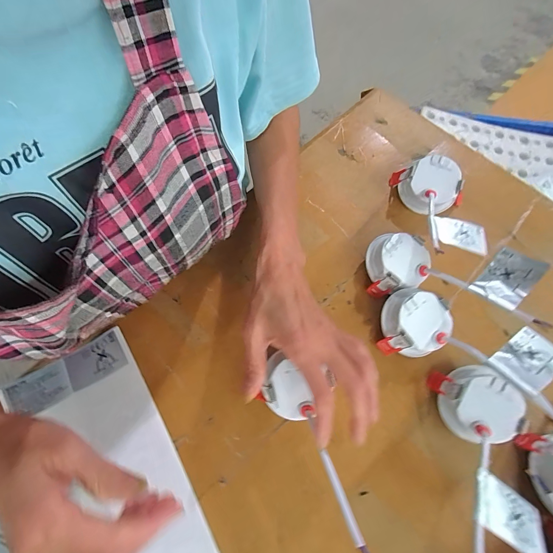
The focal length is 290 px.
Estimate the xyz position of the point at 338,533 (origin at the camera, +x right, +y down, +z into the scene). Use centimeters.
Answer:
(5.4, 22.7, 25.1)

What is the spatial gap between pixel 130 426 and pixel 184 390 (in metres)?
0.059

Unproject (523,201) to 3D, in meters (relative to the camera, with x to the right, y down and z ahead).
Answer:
(0.319, -0.095, 0.398)

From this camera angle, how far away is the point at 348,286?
34.5 centimetres

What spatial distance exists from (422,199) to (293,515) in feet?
1.200

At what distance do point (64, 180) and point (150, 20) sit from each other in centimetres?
8.8

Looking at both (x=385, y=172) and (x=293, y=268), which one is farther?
(x=385, y=172)

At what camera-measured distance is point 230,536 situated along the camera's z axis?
0.249m

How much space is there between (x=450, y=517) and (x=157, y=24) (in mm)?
417

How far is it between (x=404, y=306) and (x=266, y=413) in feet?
0.579

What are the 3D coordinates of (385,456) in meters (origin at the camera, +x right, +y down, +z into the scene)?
(0.105, 0.174, 0.280)

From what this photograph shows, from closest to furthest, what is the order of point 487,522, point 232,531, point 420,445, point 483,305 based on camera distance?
1. point 487,522
2. point 232,531
3. point 420,445
4. point 483,305

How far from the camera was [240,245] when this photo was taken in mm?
359

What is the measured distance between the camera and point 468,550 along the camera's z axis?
0.819 ft

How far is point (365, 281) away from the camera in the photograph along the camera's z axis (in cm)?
34.7

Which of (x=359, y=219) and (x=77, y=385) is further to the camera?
(x=359, y=219)

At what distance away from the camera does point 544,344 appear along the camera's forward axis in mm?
269

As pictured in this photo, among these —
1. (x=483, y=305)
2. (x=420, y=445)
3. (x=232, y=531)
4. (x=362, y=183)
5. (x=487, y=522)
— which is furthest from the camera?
(x=362, y=183)

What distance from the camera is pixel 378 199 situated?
395mm

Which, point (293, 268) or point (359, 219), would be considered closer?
point (293, 268)

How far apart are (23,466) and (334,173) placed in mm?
420

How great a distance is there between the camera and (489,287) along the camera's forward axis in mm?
290

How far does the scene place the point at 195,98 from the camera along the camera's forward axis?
0.548 ft
